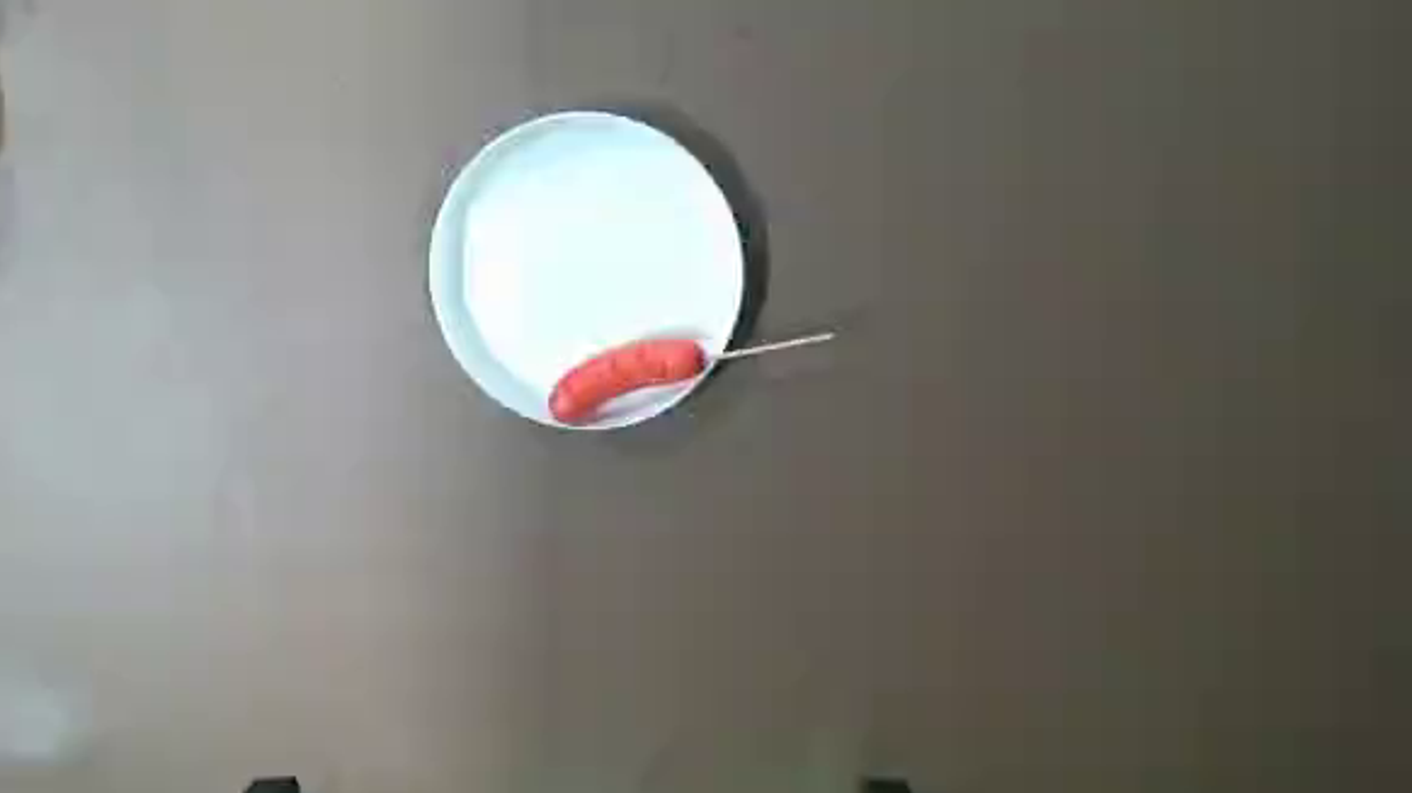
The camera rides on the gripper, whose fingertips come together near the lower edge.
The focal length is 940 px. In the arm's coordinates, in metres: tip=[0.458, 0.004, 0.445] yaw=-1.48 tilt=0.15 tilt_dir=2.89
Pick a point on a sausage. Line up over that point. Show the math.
Sausage: at (661, 360)
Where the gripper would land: (662, 371)
Error right in the picture ≈ -0.001 m
Error up in the picture ≈ 0.007 m
Picture right, in the arm's axes = (cos(yaw), sin(yaw)) = (cos(-1.48), sin(-1.48)) = (0.091, -0.996)
Picture up, in the arm's axes = (-sin(yaw), cos(yaw)) = (0.996, 0.091)
Move = error right × picture right + error up × picture up = -0.001 × (0.091, -0.996) + 0.007 × (0.996, 0.091) = (0.007, 0.002) m
Target = tip + move = (0.458, 0.004) + (0.007, 0.002) = (0.465, 0.006) m
Length of the move = √(0.007² + 0.002²) = 0.007 m
Lined up to begin with (within 0.02 m)? 0.007 < 0.02, so yes
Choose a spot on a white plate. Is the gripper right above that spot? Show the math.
White plate: at (583, 238)
Where the gripper would land: (662, 371)
Error right in the picture ≈ -0.048 m
Error up in the picture ≈ 0.077 m
Picture right, in the arm's axes = (cos(yaw), sin(yaw)) = (cos(-1.48), sin(-1.48)) = (0.091, -0.996)
Picture up, in the arm's axes = (-sin(yaw), cos(yaw)) = (0.996, 0.091)
Move = error right × picture right + error up × picture up = -0.048 × (0.091, -0.996) + 0.077 × (0.996, 0.091) = (0.072, 0.055) m
Target = tip + move = (0.458, 0.004) + (0.072, 0.055) = (0.530, 0.059) m
Length of the move = √(0.072² + 0.055²) = 0.091 m
Lined up (within 0.02 m)? 0.091 ≥ 0.02, so no
